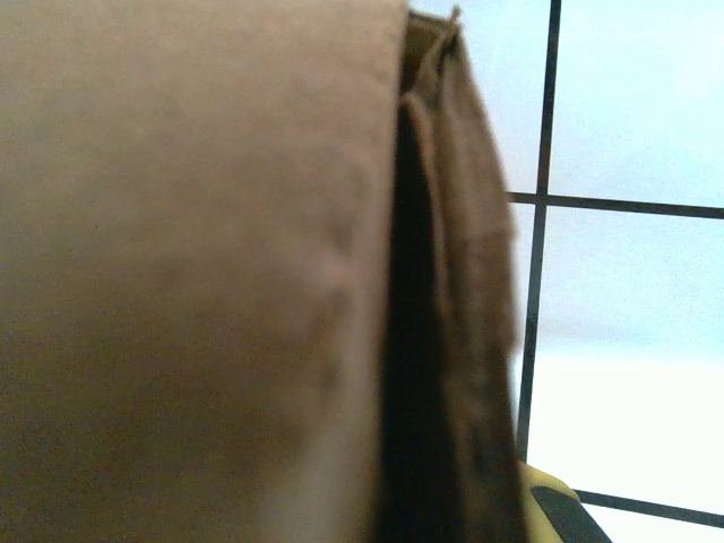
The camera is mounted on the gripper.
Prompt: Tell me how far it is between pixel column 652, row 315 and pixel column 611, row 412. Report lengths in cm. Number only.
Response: 3.6

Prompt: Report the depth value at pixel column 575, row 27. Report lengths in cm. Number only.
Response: 16.9

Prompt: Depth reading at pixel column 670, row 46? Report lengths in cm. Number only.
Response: 16.3

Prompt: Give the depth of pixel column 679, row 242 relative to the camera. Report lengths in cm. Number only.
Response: 15.3

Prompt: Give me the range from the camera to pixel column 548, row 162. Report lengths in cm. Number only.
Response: 16.3

